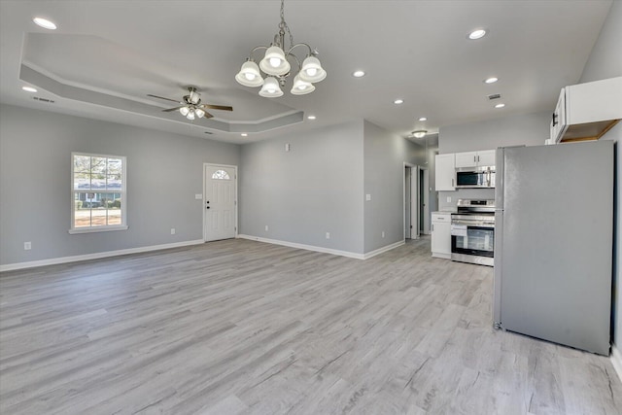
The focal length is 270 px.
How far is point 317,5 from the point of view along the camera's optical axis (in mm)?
2076

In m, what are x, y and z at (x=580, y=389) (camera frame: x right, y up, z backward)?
(1.78, -1.20, -1.77)

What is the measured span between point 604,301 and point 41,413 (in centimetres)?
396

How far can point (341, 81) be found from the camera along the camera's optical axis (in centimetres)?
347

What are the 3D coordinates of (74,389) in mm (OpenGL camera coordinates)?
(-1553, -1193, -1765)

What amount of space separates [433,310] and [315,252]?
3.20 m

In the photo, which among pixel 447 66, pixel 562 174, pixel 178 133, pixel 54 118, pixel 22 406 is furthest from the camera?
pixel 178 133

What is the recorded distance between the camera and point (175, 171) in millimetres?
6500

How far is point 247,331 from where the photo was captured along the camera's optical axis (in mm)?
2512

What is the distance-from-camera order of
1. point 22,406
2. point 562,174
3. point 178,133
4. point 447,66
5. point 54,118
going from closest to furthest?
point 22,406, point 562,174, point 447,66, point 54,118, point 178,133

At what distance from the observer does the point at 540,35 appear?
2512mm

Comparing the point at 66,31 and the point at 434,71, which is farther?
the point at 434,71

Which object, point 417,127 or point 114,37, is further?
point 417,127

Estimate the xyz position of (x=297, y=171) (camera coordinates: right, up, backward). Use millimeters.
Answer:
(-309, 847, -6332)

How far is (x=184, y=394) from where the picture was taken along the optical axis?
5.64ft

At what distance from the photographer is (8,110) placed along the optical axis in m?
4.46

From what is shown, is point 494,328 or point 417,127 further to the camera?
point 417,127

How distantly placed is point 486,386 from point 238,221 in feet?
22.9

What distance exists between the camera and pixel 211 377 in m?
1.88

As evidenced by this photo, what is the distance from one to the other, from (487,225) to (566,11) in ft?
11.0

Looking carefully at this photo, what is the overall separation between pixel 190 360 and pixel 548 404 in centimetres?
242

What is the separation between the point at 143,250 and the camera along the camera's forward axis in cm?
598

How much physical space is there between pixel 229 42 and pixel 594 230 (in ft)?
11.7
